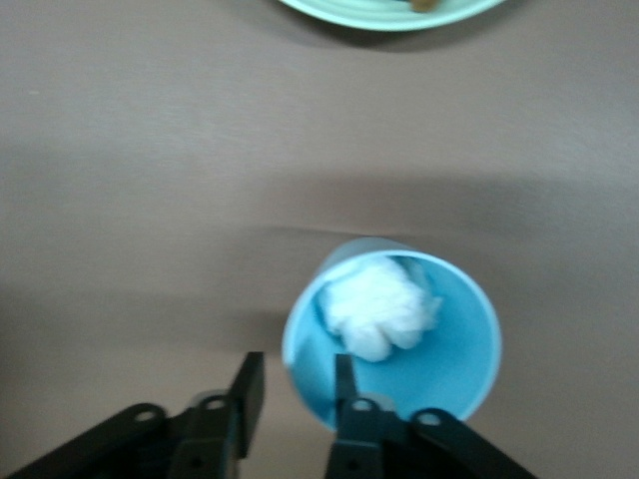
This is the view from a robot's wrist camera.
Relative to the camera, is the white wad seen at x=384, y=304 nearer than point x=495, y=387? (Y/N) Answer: Y
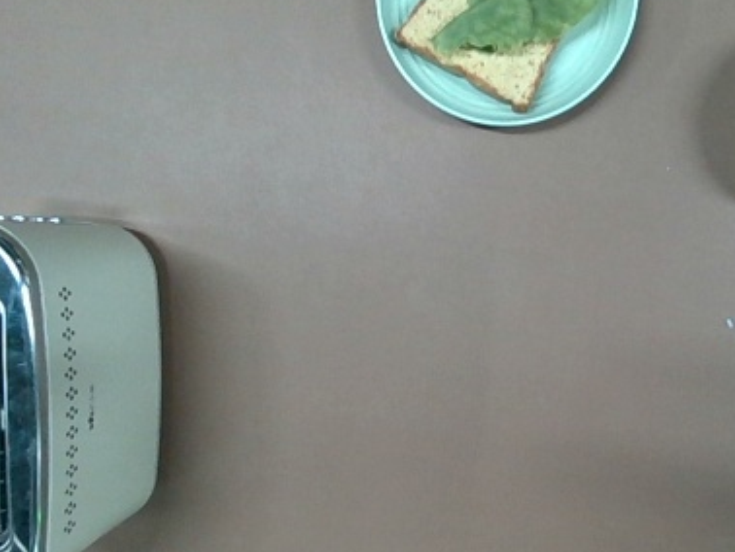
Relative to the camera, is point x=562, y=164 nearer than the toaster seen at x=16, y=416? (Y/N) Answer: N
